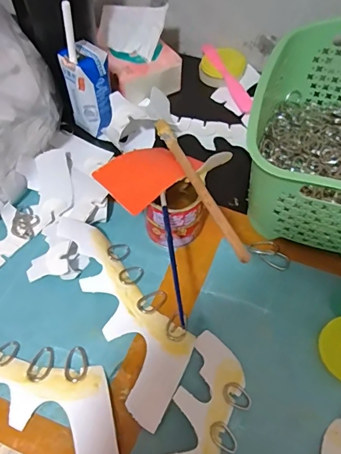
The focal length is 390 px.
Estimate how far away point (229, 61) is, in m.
0.586
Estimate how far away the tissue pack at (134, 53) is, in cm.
55.4
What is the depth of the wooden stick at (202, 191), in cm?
38.0
